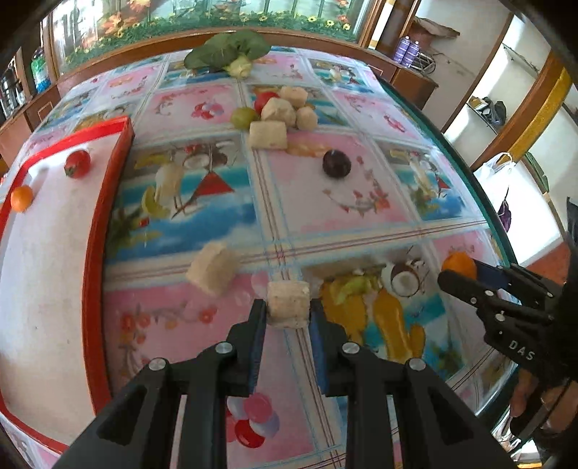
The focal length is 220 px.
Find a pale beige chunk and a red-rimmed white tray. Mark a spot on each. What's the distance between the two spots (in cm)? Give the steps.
Pale beige chunk: at (289, 305), depth ≈ 11.0 cm
Red-rimmed white tray: at (107, 202), depth ≈ 12.3 cm
Offset across the image ≈ 14.9 cm
Depth offset = 12.3 - 11.0 = 1.3 cm
Total distance = sqrt(offset across the image^2 + depth offset^2) = sqrt(14.9^2 + 1.3^2) = 15.0 cm
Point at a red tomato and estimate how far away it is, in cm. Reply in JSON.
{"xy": [265, 101], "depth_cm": 19.8}
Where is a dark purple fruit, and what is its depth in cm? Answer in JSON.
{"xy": [337, 163], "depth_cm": 18.1}
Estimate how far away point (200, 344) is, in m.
0.12
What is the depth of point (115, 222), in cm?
13.7
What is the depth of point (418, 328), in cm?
14.3
